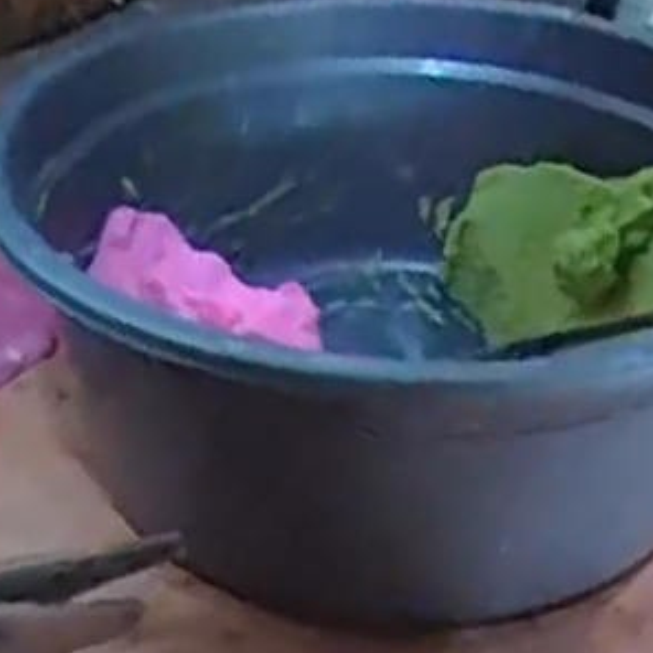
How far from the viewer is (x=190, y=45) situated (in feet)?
2.709

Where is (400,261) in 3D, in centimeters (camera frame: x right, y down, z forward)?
(4.9, -4.2, 90.3)

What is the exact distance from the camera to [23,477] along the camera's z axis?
727mm

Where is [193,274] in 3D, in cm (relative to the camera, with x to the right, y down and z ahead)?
(-7.1, -2.7, 73.6)

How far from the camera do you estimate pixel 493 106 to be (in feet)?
2.749

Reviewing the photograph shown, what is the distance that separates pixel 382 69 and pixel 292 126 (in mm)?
69

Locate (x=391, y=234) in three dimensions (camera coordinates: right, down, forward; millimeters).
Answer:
(43, -59, 900)

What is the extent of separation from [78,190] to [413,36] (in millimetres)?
224

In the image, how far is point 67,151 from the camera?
2.518ft

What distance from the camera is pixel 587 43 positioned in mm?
774

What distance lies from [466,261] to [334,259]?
0.107 m

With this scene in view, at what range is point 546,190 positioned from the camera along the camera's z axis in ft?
2.514

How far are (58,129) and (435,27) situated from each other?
0.232 m

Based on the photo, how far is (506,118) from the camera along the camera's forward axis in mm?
840

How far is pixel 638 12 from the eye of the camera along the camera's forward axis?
111.1cm

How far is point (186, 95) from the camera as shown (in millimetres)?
837
